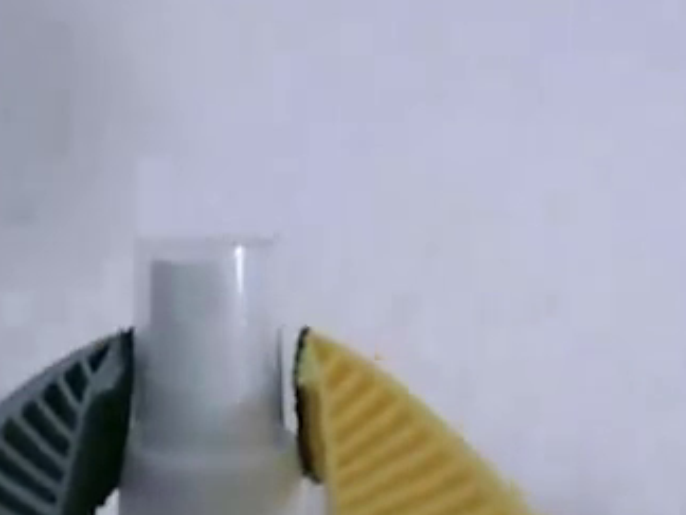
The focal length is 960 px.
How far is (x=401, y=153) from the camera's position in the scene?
18.8cm

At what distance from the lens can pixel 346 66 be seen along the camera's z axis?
182 millimetres

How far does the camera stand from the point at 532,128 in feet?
0.640

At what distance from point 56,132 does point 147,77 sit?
0.019 meters

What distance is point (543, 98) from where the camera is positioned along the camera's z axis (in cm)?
19.5

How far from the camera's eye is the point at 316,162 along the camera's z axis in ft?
0.600

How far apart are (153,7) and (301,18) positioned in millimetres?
28

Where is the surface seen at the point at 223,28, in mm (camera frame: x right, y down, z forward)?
(-22, -42, 173)

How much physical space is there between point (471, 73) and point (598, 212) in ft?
0.129

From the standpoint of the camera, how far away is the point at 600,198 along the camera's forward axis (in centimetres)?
20.2

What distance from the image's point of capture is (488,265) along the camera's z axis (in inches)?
7.75

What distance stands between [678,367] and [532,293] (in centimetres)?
3.7

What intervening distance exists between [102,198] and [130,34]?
30mm

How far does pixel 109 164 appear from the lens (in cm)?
17.0

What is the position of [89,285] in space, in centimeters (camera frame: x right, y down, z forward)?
(-4.6, 0.5, 17.1)

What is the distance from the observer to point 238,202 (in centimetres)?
17.8

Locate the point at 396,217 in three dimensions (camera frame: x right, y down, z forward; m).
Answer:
(0.010, -0.008, 0.189)

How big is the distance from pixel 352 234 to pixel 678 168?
7.0cm
